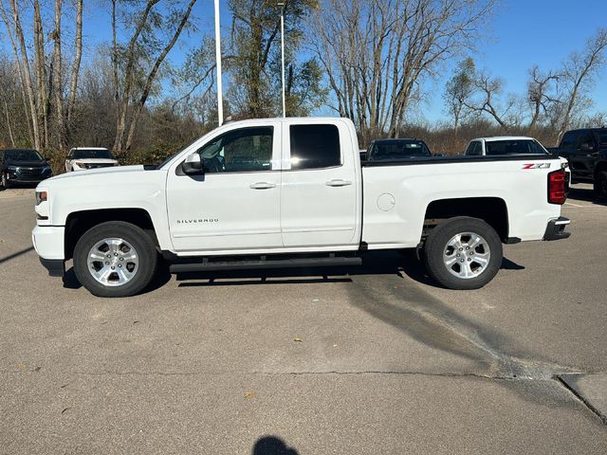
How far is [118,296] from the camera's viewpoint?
5.40m

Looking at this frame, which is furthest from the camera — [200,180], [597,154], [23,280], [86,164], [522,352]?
[86,164]

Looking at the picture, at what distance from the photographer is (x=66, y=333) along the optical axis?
4449mm

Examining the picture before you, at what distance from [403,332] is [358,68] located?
127 ft

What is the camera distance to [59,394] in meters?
3.33

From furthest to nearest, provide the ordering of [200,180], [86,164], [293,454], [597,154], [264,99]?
[264,99] > [86,164] > [597,154] > [200,180] > [293,454]

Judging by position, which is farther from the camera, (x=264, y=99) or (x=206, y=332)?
(x=264, y=99)

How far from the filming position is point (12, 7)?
25.2 m

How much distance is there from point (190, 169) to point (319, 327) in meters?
2.14

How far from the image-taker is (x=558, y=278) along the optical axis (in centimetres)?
612

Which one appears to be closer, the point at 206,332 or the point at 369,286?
the point at 206,332

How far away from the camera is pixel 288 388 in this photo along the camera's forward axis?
3395 millimetres

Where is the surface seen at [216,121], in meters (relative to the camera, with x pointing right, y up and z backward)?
(-5.61, 6.83, -30.09)

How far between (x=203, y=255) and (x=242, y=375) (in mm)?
2024

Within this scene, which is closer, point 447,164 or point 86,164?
point 447,164

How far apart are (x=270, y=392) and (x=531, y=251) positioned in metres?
5.93

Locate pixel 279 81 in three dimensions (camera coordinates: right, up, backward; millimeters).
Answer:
(-1556, 9426, -29969)

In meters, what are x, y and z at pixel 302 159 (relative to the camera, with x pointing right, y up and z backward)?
(-0.02, 0.77, -5.26)

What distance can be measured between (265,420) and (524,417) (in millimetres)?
1672

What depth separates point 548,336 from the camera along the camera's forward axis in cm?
427

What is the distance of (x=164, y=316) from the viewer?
4.88 meters

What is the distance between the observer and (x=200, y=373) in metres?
3.65

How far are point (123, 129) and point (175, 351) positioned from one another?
28256 mm
